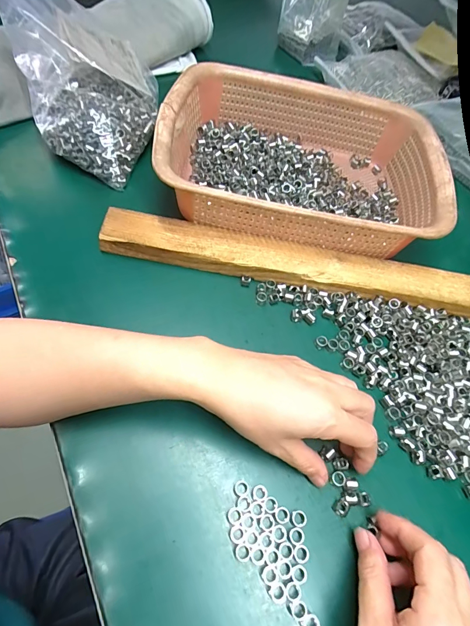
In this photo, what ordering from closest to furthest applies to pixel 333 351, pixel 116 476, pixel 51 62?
pixel 116 476
pixel 333 351
pixel 51 62

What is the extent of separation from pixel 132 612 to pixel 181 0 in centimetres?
70.7

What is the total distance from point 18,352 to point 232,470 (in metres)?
0.17

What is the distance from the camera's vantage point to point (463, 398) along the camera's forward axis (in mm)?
310

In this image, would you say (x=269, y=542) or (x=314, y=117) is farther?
(x=314, y=117)

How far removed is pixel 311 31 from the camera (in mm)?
540

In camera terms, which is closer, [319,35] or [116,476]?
[116,476]

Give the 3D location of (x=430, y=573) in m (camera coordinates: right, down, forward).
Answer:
(0.111, 0.148, 0.202)

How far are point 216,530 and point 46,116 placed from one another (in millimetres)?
449

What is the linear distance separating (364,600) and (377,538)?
44 millimetres

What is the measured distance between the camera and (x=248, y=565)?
0.24 metres

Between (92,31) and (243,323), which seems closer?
(243,323)

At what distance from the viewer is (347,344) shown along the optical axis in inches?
13.02

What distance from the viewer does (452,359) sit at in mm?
322

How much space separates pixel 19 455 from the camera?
943 mm

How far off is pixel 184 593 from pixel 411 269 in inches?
13.23

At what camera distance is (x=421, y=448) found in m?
0.29

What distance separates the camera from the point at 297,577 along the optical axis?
0.777ft

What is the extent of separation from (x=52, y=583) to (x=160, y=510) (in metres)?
0.16

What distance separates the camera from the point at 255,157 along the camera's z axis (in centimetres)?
42.3

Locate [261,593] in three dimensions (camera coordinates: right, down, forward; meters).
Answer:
(0.018, 0.186, 0.236)

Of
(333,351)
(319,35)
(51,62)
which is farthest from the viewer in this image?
(319,35)

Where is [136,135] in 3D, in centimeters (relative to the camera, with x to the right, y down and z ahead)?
(-11.4, -20.5, 40.9)
